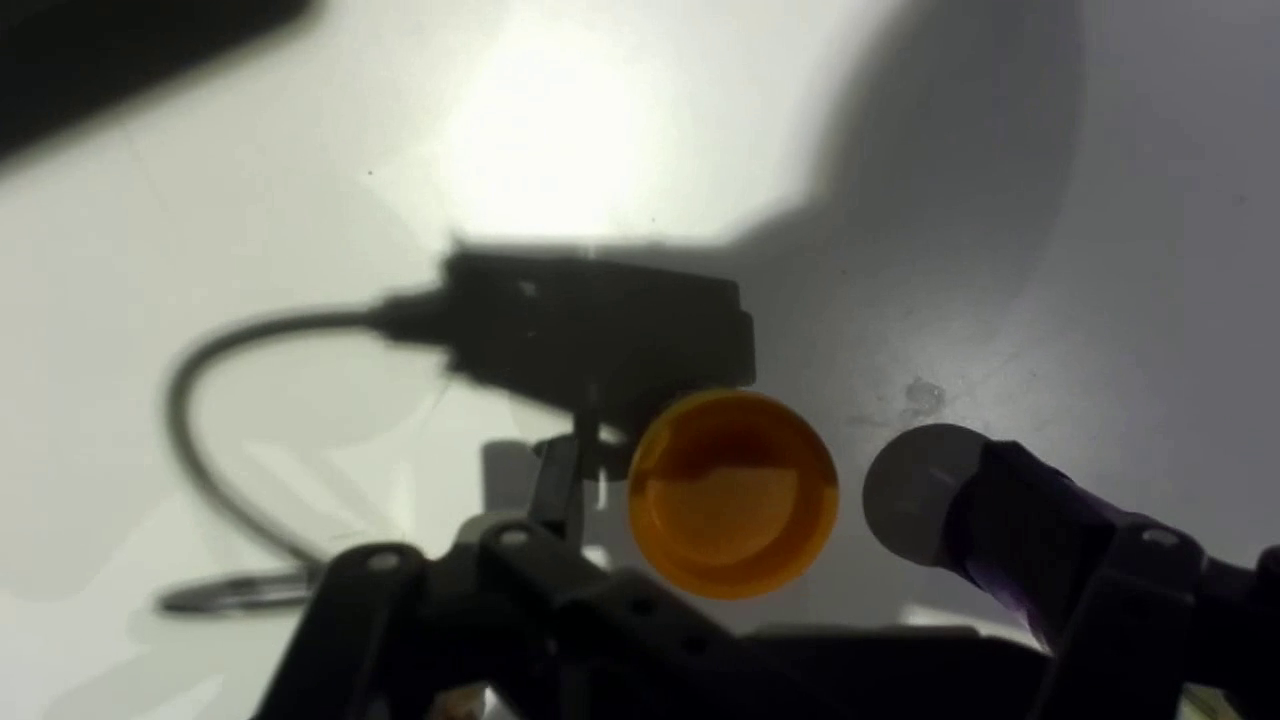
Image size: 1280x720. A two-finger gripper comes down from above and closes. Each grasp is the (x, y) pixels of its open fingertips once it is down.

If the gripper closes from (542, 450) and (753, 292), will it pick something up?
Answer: No

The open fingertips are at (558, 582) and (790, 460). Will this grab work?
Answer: No

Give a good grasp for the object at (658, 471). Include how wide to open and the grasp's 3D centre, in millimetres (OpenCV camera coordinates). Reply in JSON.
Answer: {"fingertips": [[596, 519], [835, 403]], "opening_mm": 74, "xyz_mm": [20, 27, 205]}

